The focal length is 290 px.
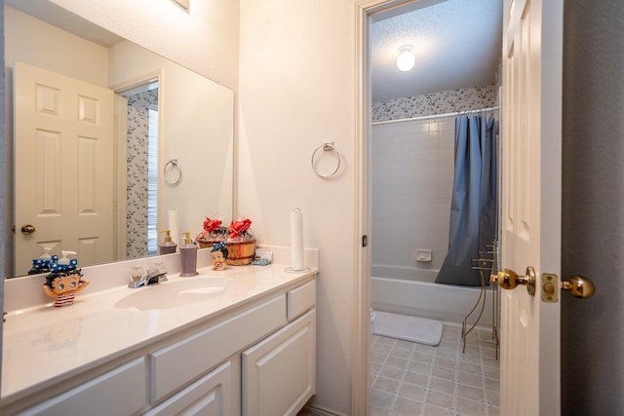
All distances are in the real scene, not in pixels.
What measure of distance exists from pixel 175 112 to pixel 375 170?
267 cm

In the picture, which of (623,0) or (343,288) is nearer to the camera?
(623,0)

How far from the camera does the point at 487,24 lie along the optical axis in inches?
83.9

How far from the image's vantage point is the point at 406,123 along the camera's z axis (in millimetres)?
3480

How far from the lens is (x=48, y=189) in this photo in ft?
3.30

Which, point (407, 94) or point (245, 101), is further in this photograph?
point (407, 94)

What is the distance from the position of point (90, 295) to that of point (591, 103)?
1620mm

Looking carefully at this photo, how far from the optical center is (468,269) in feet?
9.43

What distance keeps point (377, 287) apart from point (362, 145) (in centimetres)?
195

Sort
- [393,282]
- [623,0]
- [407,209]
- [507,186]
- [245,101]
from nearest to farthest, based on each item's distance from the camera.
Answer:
1. [623,0]
2. [507,186]
3. [245,101]
4. [393,282]
5. [407,209]

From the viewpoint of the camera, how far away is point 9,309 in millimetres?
878

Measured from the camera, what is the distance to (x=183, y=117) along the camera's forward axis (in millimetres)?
1516

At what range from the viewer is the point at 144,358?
734mm

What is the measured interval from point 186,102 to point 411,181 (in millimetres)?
2692

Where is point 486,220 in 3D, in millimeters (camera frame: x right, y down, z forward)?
(1700, 124, 2854)

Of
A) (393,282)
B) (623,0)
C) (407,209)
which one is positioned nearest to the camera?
(623,0)

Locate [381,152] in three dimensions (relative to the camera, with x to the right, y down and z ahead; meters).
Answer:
(0.87, -0.69, 3.64)

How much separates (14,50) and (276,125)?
1062 mm

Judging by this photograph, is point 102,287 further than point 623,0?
Yes

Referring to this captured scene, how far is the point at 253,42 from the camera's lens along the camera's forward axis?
1762 millimetres

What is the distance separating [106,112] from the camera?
3.85ft

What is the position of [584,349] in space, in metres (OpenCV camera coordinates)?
(0.68, 0.35, 0.73)

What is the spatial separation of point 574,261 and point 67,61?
1722mm
